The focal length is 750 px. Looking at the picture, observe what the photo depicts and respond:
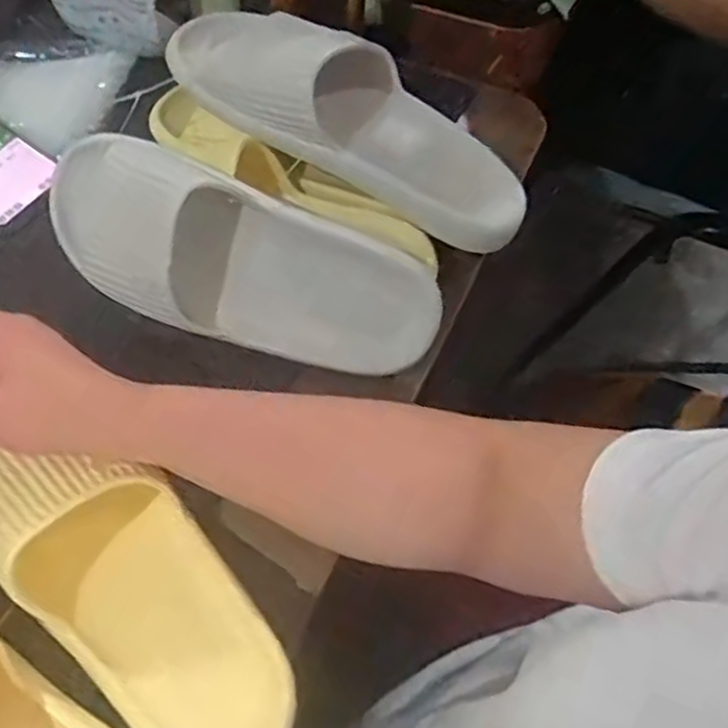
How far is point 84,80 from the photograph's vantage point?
0.609 metres

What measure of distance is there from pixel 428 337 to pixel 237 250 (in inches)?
5.13

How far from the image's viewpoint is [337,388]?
0.498 meters

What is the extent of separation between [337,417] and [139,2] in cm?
41.8

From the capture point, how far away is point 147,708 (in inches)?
14.88

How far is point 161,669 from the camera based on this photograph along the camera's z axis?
386 mm

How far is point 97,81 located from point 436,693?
531mm

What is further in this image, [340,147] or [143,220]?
[340,147]

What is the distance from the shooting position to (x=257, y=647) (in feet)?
1.303

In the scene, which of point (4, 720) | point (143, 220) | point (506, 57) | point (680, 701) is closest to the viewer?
point (680, 701)

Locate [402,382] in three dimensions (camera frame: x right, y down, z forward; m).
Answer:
(0.022, 0.009, 0.500)

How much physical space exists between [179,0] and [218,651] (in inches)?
22.41

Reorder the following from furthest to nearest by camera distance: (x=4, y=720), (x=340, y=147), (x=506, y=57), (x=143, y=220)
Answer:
(x=506, y=57) → (x=340, y=147) → (x=143, y=220) → (x=4, y=720)

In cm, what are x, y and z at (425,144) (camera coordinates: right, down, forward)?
(4.4, -16.5, 55.3)

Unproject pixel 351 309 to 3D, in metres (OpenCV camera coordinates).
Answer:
(-0.010, -0.036, 0.475)

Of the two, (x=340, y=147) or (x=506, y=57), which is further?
(x=506, y=57)

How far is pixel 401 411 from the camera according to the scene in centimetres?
42.5

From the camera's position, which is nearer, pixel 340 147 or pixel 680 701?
pixel 680 701

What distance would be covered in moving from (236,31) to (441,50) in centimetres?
21.1

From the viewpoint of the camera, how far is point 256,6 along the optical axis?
1.857 feet

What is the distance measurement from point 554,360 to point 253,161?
36.35 inches

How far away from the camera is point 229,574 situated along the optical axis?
1.336 ft

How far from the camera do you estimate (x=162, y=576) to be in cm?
40.2
